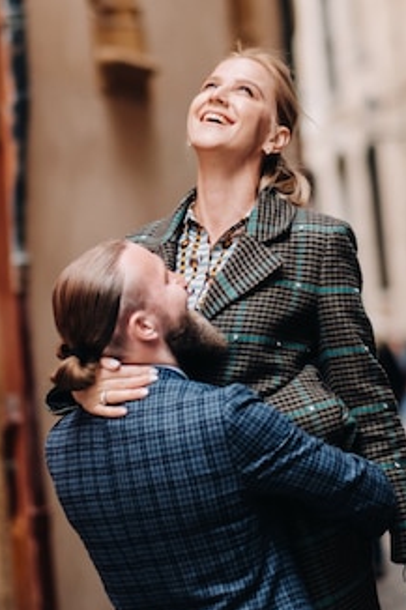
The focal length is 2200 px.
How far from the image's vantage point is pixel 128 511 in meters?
3.92

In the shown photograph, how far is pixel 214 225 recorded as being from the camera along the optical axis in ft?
14.4

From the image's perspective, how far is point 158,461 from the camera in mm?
3880

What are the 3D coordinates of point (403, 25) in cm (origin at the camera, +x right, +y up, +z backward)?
(351, 491, -3857)

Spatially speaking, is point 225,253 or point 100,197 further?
point 100,197

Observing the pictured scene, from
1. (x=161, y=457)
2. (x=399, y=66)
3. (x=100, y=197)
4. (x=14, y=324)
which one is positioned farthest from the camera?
(x=399, y=66)

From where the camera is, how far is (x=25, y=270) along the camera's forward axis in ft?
31.0

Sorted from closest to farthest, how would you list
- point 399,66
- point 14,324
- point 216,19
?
point 14,324 → point 216,19 → point 399,66

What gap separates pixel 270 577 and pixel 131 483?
30 centimetres

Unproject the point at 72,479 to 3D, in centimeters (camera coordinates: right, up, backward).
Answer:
(-24, -32, -398)

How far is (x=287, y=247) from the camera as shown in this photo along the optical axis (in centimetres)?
423

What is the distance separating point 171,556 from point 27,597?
18.1 feet

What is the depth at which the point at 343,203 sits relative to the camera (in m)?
43.7

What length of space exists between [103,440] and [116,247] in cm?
35

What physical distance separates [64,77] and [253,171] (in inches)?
249

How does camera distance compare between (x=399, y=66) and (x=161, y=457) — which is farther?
(x=399, y=66)

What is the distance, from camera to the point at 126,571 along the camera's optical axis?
13.0ft

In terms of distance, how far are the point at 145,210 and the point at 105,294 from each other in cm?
829

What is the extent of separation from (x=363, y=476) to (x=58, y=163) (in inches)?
259

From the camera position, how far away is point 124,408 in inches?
154

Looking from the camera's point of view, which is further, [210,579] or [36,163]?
[36,163]

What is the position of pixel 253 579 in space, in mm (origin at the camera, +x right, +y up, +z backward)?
(90, -488, -3934)

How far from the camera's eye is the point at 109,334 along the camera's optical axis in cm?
390
